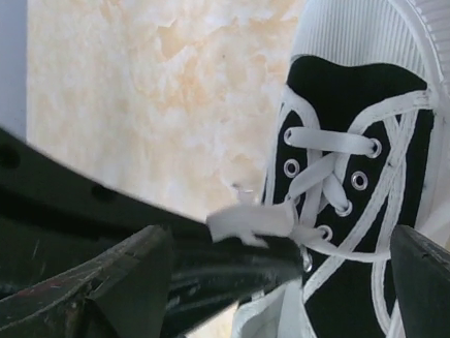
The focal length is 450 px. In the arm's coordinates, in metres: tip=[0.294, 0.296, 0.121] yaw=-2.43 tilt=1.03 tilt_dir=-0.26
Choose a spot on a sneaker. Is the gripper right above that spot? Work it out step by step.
Sneaker: at (379, 113)
Spot straight below the gripper: (374, 212)
Offset right in the image ≈ 0.002 m
Offset up in the image ≈ 0.042 m
Image right, in the arm's axes = (cos(yaw), sin(yaw)) = (cos(-2.43), sin(-2.43)) = (-0.757, -0.653)
Image up, in the arm's axes = (-sin(yaw), cos(yaw)) = (0.653, -0.757)
Move = offset right · image right + offset up · image up = 0.002 · (-0.757, -0.653) + 0.042 · (0.653, -0.757) = (0.026, -0.033) m
New position = tip + move = (0.294, 0.296) + (0.026, -0.033) = (0.320, 0.263) m
Distance to move = √(0.026² + (-0.033)²) = 0.042 m
Lined up (within 0.02 m)? 0.042 ≥ 0.02, so no
